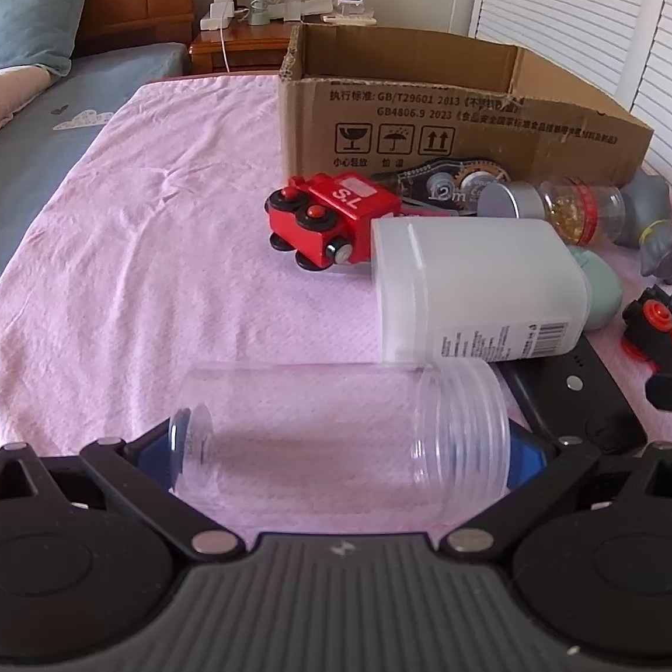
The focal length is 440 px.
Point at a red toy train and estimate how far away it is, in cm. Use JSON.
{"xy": [319, 218], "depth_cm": 18.6}
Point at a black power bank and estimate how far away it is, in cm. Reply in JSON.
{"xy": [566, 394], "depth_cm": 16.2}
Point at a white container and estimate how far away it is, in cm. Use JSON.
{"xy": [488, 289], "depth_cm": 14.9}
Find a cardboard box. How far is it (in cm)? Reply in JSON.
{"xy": [368, 99], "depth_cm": 21.1}
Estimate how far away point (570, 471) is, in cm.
7.7
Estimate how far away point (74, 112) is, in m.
0.575
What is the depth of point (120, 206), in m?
0.247
